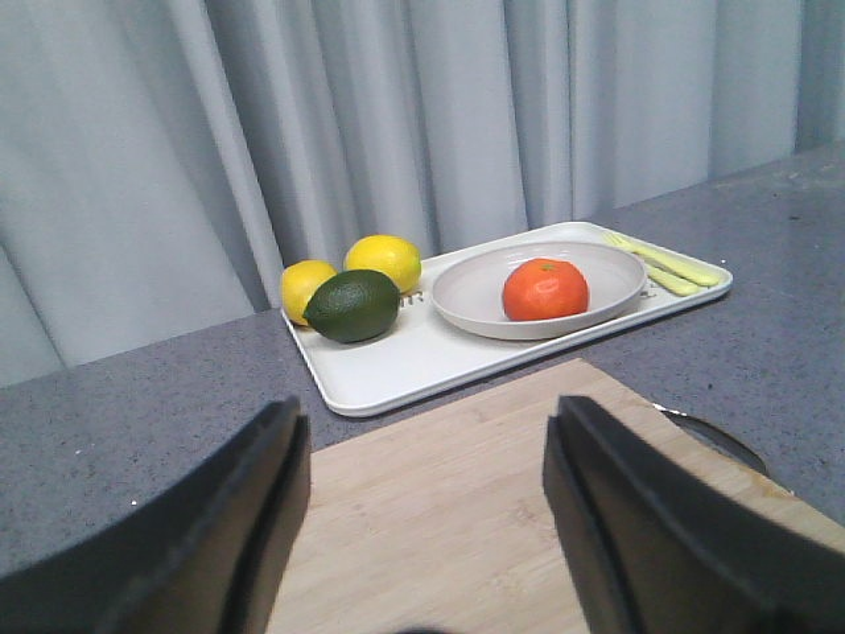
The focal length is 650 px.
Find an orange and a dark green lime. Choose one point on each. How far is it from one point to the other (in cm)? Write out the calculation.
Orange: pixel (544, 289), depth ≈ 51.4 cm
Dark green lime: pixel (353, 307), depth ≈ 55.6 cm
Offset across the image ≈ 15.7 cm
Depth offset = 55.6 - 51.4 = 4.2 cm
Total distance = √(offset across the image² + depth offset²) = √(15.7² + 4.2²) = 16.3 cm
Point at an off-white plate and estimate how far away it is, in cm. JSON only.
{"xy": [468, 289], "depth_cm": 66.0}
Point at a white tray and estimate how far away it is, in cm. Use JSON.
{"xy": [427, 357], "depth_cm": 54.4}
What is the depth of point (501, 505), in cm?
35.2
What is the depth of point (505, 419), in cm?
42.6
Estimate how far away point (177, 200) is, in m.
0.63
